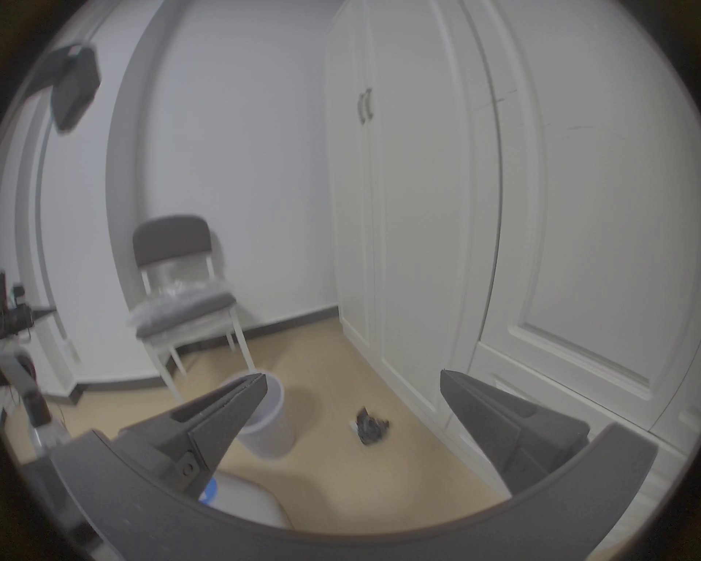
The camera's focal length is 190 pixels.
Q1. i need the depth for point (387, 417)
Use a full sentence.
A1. From the lens, point (387, 417) is about 60.5 cm away.

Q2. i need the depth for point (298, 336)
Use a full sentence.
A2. From the lens, point (298, 336) is about 114.5 cm away.

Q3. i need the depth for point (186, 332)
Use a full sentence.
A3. From the lens, point (186, 332) is about 51.2 cm away.

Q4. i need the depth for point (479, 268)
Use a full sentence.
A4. From the lens, point (479, 268) is about 30.8 cm away.

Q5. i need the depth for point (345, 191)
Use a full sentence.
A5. From the lens, point (345, 191) is about 73.1 cm away.

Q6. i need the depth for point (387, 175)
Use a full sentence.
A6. From the lens, point (387, 175) is about 48.3 cm away.

